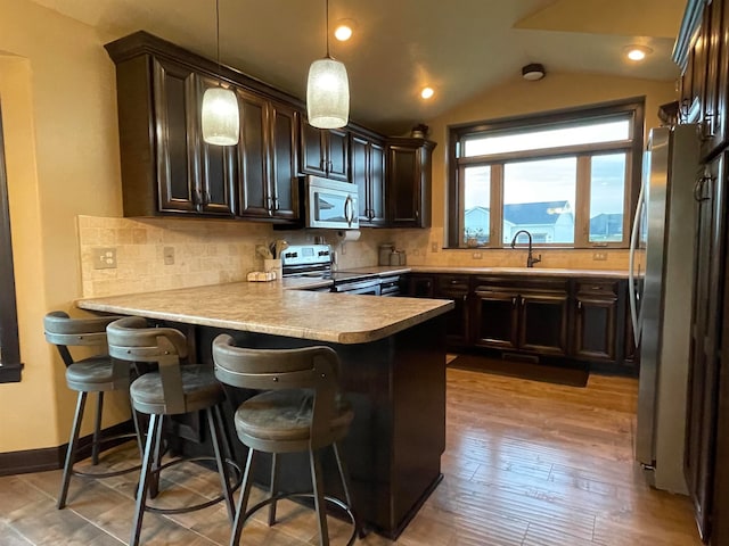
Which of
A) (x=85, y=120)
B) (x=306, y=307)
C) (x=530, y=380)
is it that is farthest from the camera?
(x=530, y=380)

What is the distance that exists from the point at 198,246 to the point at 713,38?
3.03m

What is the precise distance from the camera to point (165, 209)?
8.15ft

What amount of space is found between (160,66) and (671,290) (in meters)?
2.92

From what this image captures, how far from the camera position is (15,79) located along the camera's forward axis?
2.17 m

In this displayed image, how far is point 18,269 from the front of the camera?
2240 millimetres

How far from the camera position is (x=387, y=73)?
12.5ft

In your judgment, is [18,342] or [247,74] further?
[247,74]

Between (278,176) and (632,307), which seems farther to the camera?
(278,176)

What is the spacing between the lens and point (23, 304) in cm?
227

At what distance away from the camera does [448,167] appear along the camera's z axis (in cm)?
497

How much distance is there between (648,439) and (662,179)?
1293 millimetres

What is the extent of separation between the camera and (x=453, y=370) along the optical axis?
3.96 meters

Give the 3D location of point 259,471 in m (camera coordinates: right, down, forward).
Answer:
(-0.52, 0.98, 2.08)

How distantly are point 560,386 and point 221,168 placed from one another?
123 inches

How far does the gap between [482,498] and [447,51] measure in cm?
342

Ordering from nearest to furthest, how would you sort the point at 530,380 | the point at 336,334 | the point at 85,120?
the point at 336,334 → the point at 85,120 → the point at 530,380

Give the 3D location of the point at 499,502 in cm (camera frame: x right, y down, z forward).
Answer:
(63, 106, 197)

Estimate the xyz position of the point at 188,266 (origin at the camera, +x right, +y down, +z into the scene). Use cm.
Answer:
(-124, -4, 300)

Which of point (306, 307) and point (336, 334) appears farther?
point (306, 307)

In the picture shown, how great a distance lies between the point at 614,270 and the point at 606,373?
1006 millimetres

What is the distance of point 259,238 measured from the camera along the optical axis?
11.8 ft

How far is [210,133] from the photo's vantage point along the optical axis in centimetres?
202
